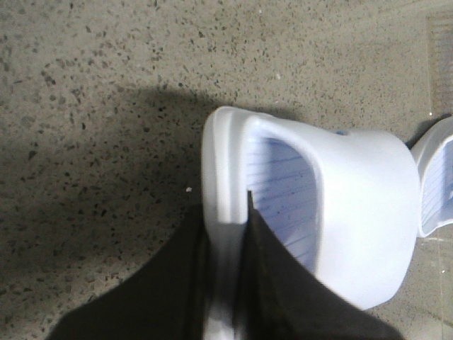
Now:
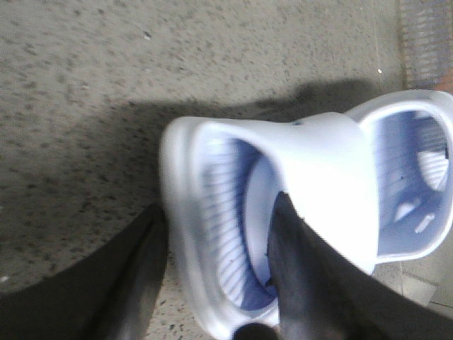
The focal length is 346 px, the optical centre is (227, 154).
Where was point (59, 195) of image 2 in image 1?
hidden
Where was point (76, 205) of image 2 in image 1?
hidden
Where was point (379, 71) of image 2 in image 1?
[430, 113]
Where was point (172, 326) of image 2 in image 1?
hidden
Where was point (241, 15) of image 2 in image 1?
[334, 64]
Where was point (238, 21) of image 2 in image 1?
[333, 68]
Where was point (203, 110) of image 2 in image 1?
hidden
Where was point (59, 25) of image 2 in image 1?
[233, 68]
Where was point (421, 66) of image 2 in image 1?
out of view
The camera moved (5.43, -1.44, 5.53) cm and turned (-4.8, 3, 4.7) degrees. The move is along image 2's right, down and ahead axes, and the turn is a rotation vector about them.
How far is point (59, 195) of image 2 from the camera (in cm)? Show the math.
Match in image 1: hidden, so can't triangulate
Depth by eye: about 13.6 cm
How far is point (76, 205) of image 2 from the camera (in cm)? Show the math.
Match in image 1: hidden, so can't triangulate
Depth by eye: about 14.0 cm
